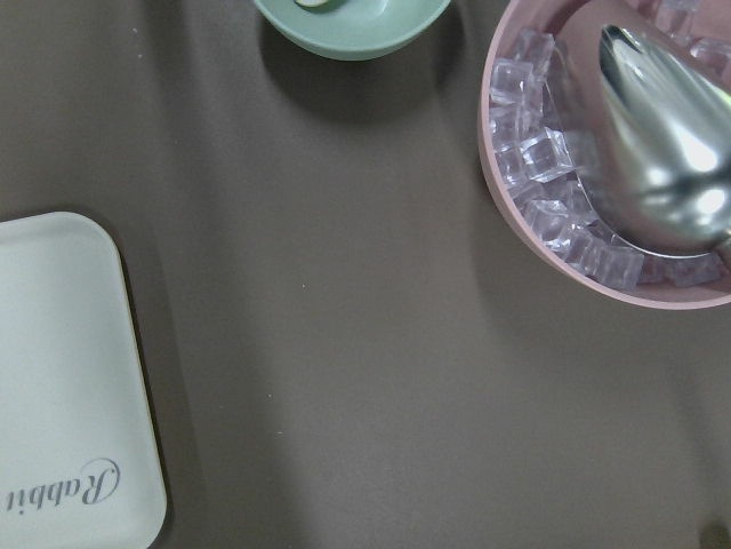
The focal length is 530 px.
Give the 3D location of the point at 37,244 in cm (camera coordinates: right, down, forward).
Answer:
(-21.3, -1.8, 34.0)

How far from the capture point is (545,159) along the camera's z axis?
0.30 metres

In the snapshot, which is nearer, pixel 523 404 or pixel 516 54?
pixel 516 54

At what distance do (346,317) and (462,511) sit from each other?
0.15 metres

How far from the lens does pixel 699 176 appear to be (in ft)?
0.85

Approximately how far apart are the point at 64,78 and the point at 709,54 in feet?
1.32

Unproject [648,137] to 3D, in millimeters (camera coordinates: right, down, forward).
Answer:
(145, -70, 273)

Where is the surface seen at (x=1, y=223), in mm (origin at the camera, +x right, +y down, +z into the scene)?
(-234, -32, 338)

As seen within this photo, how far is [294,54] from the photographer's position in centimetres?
35.1

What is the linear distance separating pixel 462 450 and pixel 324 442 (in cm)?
9.1

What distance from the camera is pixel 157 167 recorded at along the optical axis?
0.34 meters

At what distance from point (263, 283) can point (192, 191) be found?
76 mm

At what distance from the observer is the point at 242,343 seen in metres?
0.35

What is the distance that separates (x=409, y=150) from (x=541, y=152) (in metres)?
0.09

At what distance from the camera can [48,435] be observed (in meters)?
0.34

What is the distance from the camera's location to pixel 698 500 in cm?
35.8

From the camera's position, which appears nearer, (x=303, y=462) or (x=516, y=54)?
(x=516, y=54)

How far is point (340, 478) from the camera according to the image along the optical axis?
34.7cm

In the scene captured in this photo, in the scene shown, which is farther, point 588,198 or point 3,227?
point 3,227

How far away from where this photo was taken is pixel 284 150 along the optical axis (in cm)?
35.0

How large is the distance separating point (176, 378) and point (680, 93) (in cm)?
33.5
